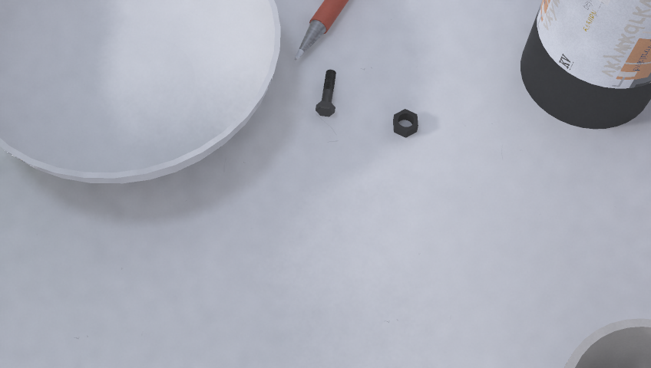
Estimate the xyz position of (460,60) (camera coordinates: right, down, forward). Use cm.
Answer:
(7.8, -7.1, 47.2)

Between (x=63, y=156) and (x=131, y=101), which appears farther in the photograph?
(x=131, y=101)

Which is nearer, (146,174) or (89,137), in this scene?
(146,174)

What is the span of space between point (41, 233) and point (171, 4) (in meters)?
0.153

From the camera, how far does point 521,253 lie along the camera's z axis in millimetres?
417

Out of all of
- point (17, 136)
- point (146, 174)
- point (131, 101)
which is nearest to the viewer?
point (146, 174)

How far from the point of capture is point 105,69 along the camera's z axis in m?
0.461

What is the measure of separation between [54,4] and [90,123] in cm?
7.7

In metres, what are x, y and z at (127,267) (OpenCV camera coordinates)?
(-0.100, 0.042, 0.411)

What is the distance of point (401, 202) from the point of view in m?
0.429

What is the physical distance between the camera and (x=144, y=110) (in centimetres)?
44.9

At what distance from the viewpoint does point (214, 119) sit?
1.445 ft

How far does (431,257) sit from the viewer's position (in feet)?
1.361

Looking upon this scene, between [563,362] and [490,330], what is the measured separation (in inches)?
1.46

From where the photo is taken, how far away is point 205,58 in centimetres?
46.5

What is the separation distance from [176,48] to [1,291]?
0.165 meters

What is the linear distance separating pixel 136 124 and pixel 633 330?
10.90 inches

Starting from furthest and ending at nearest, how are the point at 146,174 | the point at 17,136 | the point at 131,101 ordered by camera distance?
the point at 131,101
the point at 17,136
the point at 146,174

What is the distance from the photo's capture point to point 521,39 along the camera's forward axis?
479 millimetres

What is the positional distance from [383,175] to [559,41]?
0.372ft

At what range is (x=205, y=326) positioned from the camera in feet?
1.302

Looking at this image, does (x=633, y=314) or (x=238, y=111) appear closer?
(x=633, y=314)

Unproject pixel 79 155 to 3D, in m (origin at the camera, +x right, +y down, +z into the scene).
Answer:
(-0.129, -0.015, 0.428)
